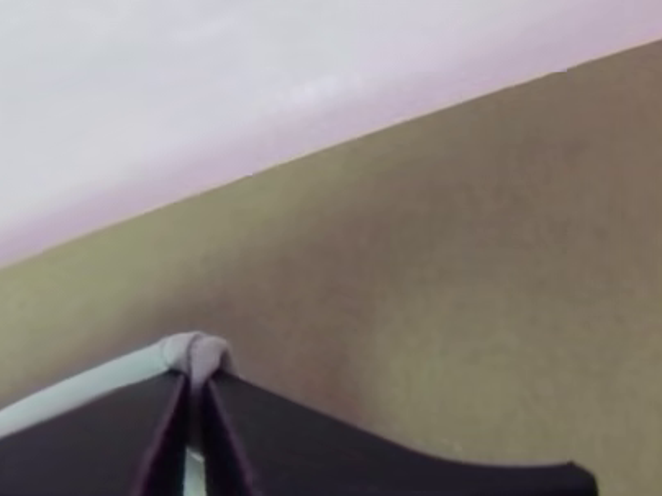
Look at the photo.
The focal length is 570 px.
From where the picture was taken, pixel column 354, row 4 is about 15.4 cm away.
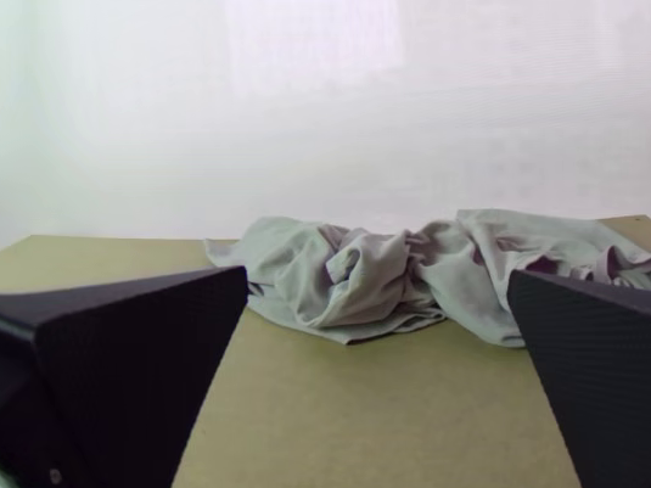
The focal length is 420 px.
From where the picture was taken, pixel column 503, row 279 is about 32.8 cm away.
